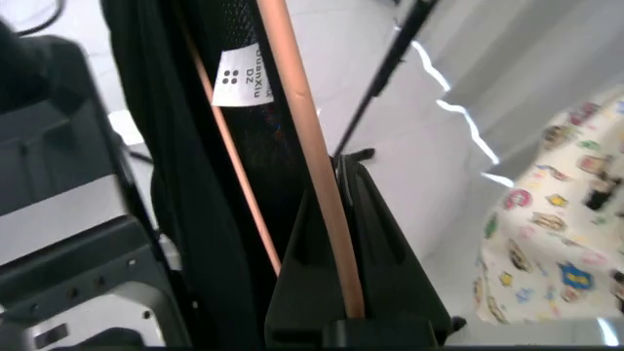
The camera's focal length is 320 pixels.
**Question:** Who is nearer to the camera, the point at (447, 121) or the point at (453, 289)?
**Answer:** The point at (453, 289).

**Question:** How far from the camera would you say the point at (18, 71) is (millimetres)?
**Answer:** Approximately 326 millimeters.

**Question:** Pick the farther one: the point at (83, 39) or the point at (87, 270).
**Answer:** The point at (83, 39).

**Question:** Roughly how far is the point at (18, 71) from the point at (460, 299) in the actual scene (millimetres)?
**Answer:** Approximately 1324 millimeters.

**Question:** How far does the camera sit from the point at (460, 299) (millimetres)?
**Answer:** Approximately 1149 millimeters.

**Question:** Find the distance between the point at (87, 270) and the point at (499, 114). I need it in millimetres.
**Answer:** Approximately 1522 millimeters.

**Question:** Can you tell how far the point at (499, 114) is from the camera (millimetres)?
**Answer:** Approximately 1352 millimeters.

